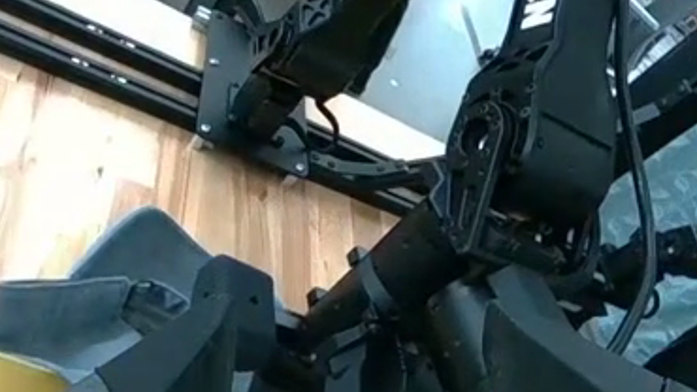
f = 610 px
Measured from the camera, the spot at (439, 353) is 28.6 centimetres away.
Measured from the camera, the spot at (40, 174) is 47.7 centimetres away.
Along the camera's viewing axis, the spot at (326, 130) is 71.5 centimetres out.
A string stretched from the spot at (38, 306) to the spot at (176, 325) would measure 33.6 centimetres.
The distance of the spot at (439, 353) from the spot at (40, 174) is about 36.0 centimetres.
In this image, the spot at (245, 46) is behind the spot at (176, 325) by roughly 62.3 centimetres.
